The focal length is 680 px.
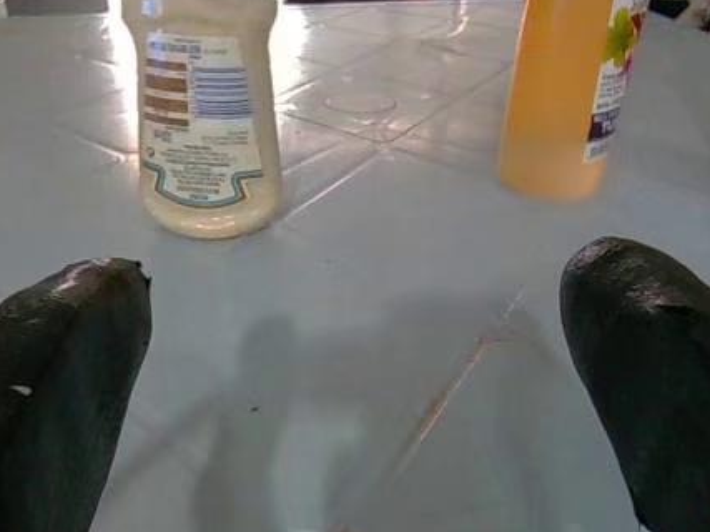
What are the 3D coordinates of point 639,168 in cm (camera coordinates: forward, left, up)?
(37.3, -15.5, 5.3)

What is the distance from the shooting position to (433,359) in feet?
0.733

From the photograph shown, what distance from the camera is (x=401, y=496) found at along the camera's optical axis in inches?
6.87

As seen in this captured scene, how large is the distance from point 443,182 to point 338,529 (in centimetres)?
22.2

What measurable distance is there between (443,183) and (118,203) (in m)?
0.163

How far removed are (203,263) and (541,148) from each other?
0.553ft

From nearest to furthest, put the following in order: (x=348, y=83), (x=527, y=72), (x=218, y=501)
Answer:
(x=218, y=501) → (x=527, y=72) → (x=348, y=83)

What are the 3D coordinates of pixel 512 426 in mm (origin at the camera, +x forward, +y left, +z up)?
(198, -46, -46)

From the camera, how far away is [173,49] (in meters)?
0.241

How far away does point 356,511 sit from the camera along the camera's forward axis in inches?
6.69

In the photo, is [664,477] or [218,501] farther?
[218,501]

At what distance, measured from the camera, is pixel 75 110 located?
17.88 inches

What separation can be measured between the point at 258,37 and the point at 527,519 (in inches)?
7.40

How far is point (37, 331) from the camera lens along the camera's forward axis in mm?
71

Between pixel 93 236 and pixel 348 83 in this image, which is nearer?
pixel 93 236

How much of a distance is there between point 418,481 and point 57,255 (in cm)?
18.2

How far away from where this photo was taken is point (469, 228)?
30.8cm

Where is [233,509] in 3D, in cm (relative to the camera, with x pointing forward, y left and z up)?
(16.9, 3.1, -6.1)

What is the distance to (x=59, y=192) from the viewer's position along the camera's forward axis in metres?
0.334

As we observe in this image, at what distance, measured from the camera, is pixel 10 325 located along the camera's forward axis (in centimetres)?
7.2

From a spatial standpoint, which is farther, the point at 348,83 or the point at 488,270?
the point at 348,83

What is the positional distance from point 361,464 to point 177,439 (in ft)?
0.172

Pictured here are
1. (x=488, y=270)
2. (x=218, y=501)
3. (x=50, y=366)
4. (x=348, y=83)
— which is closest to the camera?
(x=50, y=366)
